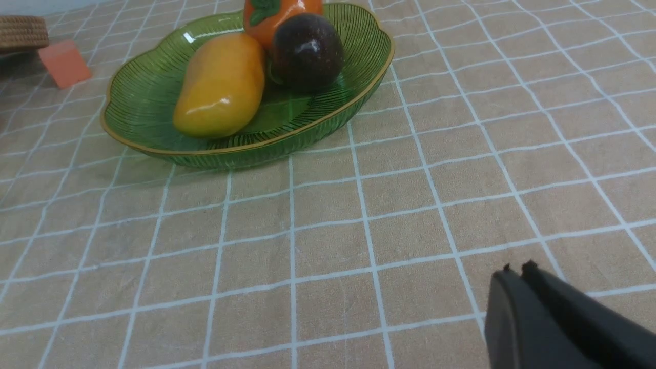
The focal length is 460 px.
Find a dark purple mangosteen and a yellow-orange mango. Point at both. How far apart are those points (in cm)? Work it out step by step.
Dark purple mangosteen: at (307, 51), depth ~ 37.7 cm
Yellow-orange mango: at (220, 84), depth ~ 36.0 cm
Offset across the image ~ 7.3 cm
Depth offset = 37.7 - 36.0 = 1.7 cm
Distance = sqrt(offset across the image**2 + depth offset**2) = sqrt(7.3**2 + 1.7**2) = 7.5 cm
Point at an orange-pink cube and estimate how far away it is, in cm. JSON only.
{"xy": [64, 63], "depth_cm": 50.4}
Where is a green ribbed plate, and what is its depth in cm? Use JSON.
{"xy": [149, 92], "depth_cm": 44.3}
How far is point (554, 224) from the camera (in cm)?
27.2
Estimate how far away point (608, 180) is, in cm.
29.1
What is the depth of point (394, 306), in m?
0.250
